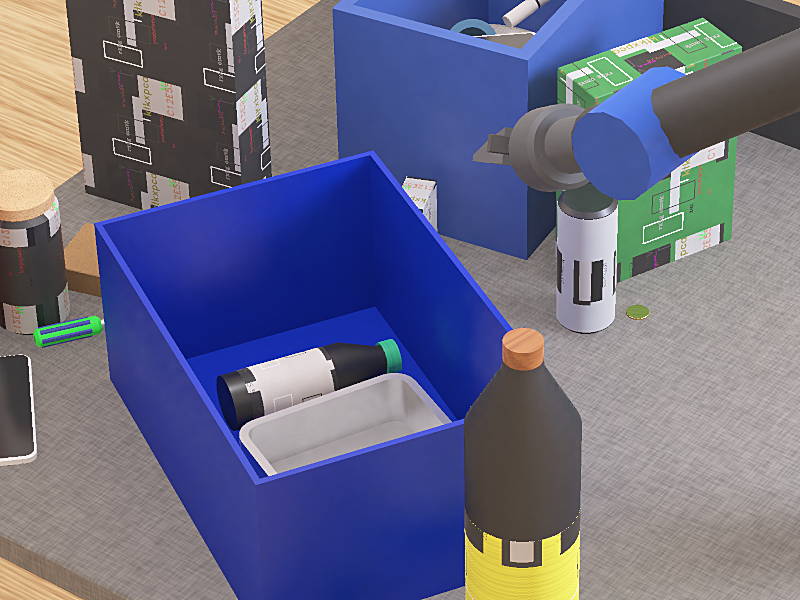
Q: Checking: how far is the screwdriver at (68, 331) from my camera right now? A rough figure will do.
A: about 2.6 m
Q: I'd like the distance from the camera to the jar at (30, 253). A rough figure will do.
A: about 2.6 m
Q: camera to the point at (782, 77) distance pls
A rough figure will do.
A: about 2.1 m
